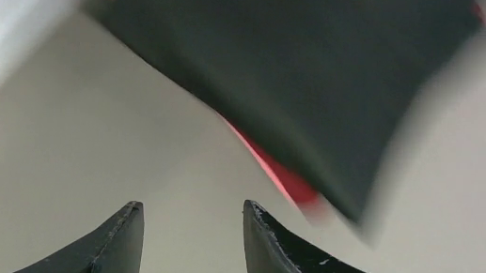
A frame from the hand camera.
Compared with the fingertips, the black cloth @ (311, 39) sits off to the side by 2.9 in to the right.
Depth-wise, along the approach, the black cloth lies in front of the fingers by 4.8 in.
